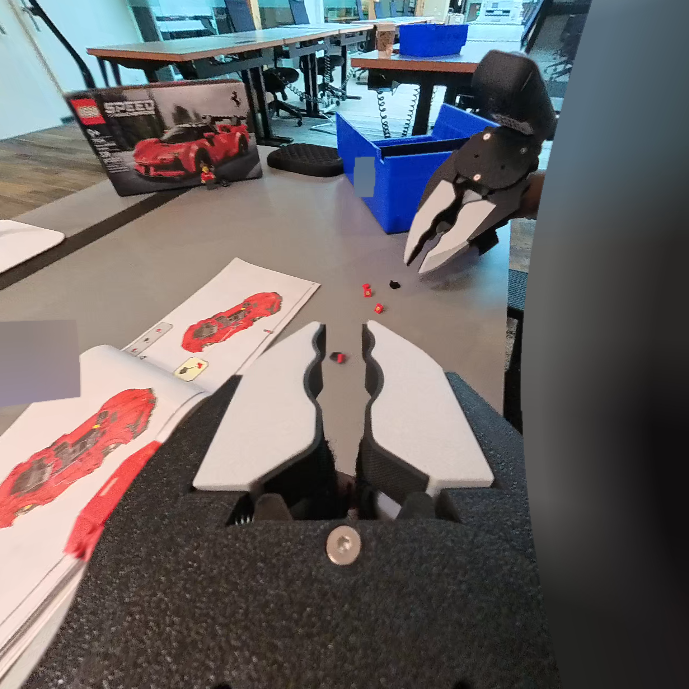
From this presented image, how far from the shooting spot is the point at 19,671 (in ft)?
0.470

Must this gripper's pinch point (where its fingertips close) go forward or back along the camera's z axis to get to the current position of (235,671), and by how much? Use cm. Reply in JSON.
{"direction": "back", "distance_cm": 10.7}

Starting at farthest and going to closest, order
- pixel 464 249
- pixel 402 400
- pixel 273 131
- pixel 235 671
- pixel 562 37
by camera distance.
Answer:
pixel 273 131 > pixel 562 37 > pixel 464 249 > pixel 402 400 > pixel 235 671

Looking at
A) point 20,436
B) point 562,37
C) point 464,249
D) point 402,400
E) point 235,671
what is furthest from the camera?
point 562,37

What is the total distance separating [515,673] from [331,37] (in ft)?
15.634

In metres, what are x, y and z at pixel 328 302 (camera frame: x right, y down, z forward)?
(-0.019, -0.048, 0.330)

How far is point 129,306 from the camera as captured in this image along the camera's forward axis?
1.066ft

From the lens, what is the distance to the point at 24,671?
143 mm

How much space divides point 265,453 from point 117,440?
0.658 ft

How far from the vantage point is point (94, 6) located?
3.496 m

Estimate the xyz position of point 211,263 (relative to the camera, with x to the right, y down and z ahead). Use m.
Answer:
(-0.175, -0.106, 0.381)

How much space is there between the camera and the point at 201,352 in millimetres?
280

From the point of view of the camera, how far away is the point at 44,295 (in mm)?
338

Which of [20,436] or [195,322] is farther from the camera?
[195,322]

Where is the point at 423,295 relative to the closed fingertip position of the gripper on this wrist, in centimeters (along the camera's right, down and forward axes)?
(9.2, -4.8, 19.2)

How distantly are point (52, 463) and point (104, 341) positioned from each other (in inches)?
5.04

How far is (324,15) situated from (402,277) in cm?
715.5

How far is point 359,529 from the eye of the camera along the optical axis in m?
0.052

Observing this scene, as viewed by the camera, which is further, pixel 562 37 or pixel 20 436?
pixel 562 37

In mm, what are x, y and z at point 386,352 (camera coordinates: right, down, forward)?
(15, 3, 104)

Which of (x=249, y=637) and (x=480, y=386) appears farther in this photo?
(x=480, y=386)

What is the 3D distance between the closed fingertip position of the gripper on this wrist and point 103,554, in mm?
112

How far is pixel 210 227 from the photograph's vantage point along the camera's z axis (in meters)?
0.448

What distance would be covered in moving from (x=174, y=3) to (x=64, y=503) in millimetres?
6388

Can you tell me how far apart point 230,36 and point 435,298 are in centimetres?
363.1

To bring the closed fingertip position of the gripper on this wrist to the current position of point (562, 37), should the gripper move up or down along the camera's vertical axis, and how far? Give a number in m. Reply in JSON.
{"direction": "up", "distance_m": 1.766}

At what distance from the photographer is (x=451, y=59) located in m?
1.313
